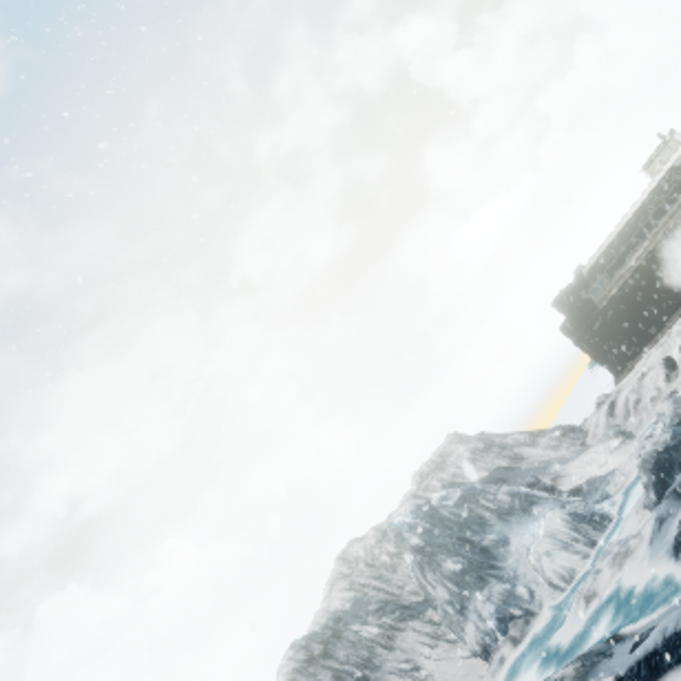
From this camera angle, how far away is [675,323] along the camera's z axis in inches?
1162

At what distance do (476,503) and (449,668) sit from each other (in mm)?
6549

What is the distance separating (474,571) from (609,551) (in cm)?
679

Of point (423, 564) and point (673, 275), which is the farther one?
point (673, 275)

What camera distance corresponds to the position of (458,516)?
1167 inches

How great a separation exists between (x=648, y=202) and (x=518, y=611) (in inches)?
810

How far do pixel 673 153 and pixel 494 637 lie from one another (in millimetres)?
25147

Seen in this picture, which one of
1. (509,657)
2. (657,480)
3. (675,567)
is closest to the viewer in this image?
(675,567)

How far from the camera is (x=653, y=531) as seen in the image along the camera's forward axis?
18066 mm

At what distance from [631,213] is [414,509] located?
18.2 metres

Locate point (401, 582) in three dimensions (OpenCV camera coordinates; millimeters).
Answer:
(2613, 9570, 30391)

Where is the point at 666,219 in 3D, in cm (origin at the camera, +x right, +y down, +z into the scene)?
(1514, -567, 3155)

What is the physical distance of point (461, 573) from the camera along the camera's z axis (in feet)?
86.4

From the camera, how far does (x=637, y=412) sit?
28.6m

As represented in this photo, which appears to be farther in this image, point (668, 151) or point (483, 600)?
point (668, 151)

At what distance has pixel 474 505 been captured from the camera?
29755 millimetres

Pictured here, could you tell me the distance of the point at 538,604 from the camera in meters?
23.4

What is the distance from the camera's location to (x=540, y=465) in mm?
31926

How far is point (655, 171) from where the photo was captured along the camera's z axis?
35.7 metres

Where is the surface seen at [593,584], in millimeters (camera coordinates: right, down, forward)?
(6727, 6241, 19392)

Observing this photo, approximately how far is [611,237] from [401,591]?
2001 centimetres

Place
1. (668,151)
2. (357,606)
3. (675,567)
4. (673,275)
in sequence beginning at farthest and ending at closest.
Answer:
(668,151)
(673,275)
(357,606)
(675,567)

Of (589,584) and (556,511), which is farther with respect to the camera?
(556,511)
